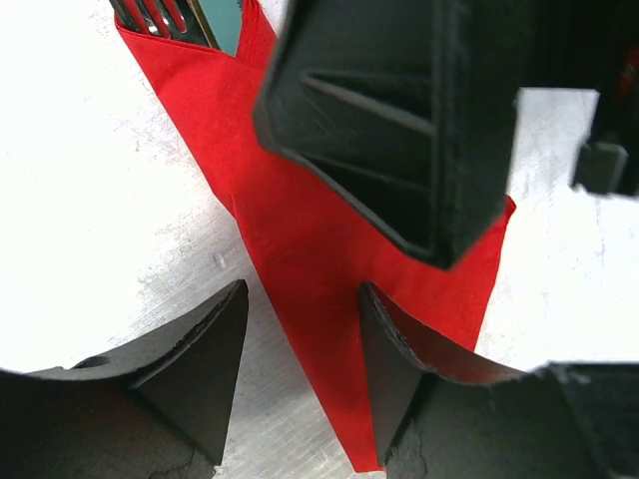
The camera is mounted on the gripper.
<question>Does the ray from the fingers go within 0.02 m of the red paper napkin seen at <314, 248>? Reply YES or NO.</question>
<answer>YES.</answer>
